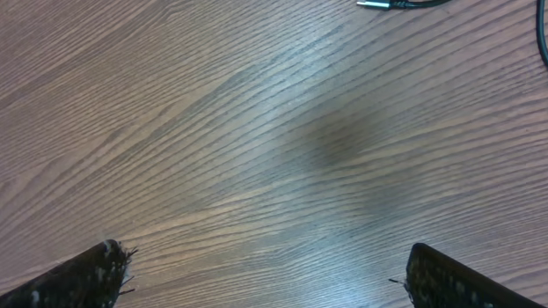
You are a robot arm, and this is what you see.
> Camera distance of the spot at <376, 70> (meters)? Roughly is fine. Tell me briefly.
I'd say 0.27 m.
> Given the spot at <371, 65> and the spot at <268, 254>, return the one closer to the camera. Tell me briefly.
The spot at <371, 65>, it seems.
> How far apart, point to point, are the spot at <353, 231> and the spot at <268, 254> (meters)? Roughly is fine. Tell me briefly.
roughly 0.10 m
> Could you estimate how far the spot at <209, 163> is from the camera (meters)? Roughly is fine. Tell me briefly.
Its depth is about 0.31 m.
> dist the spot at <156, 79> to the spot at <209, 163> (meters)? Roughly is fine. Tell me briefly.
0.11 m
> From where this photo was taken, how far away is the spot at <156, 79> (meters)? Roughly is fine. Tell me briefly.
Looks like 0.30 m.
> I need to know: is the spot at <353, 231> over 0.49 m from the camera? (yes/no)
No.
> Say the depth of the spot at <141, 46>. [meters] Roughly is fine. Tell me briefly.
The depth is 0.30 m.
